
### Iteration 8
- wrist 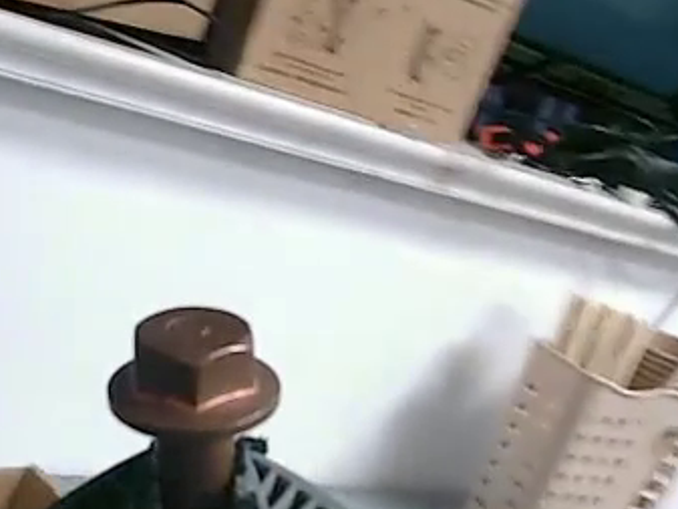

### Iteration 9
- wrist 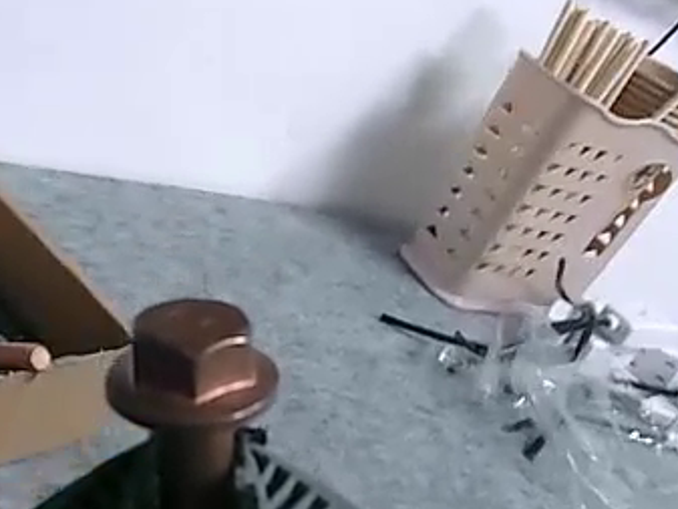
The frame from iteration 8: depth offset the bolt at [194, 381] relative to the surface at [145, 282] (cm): -44.7
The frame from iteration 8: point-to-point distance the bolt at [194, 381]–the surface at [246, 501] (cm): 1.6
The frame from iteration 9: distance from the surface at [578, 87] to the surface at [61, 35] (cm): 34.4
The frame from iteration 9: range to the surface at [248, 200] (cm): 62.4
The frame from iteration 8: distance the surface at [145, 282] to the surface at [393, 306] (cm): 19.6
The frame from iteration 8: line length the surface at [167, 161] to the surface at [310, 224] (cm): 11.3
